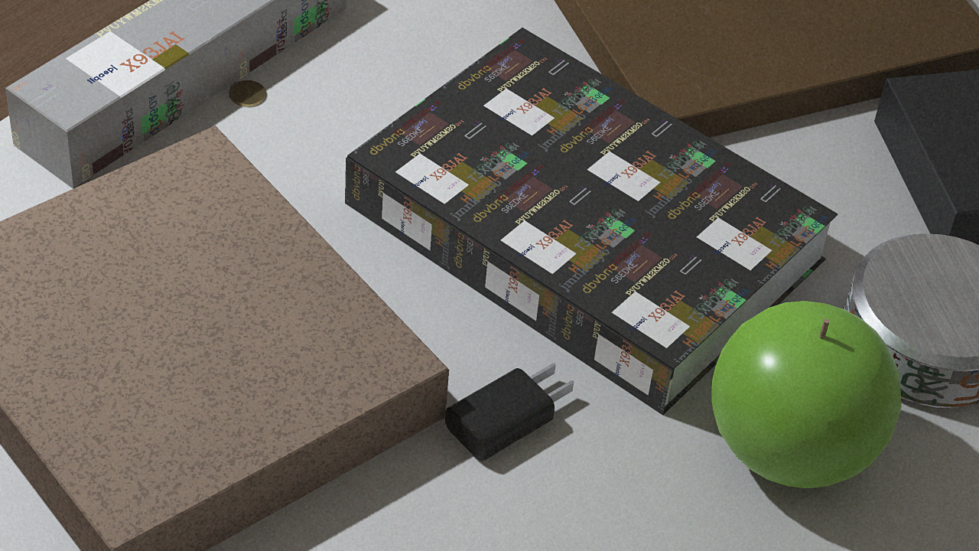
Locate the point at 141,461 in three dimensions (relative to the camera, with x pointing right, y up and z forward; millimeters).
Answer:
(-144, -77, 837)

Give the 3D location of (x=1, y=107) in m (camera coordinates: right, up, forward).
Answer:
(-0.462, 0.159, 1.921)

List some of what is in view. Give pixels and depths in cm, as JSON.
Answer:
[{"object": "book", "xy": [589, 214], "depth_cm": 95.7}, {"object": "coin", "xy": [247, 93], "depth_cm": 104.3}]

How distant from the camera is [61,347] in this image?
87.6cm

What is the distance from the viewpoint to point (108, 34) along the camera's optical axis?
3.319 feet

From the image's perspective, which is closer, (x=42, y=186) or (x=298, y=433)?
(x=298, y=433)

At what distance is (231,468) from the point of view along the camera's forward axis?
32.99 inches

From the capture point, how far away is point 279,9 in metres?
1.047

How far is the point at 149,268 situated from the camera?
0.911 metres

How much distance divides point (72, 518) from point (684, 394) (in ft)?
0.919

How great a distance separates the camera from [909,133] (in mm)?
1020

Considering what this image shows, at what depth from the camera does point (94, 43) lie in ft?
3.302

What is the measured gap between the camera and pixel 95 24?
201.1 centimetres

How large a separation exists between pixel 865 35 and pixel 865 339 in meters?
0.271

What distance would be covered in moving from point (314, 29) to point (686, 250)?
26.0 cm

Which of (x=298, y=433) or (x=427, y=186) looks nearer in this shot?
(x=298, y=433)

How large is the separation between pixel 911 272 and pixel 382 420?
25.9cm

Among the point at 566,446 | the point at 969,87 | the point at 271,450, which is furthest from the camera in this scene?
the point at 969,87
